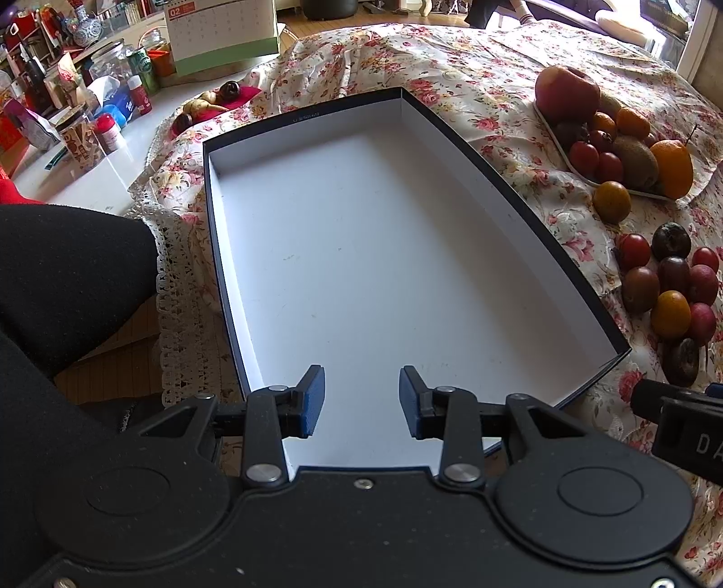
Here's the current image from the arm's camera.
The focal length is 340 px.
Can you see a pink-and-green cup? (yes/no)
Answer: no
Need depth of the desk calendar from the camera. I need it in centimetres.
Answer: 53.0
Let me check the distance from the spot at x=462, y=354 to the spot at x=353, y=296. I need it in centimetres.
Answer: 8.1
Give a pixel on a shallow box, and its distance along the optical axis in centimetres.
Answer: x=497, y=219, 24.7 centimeters
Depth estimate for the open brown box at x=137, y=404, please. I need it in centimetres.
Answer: no open brown box in view
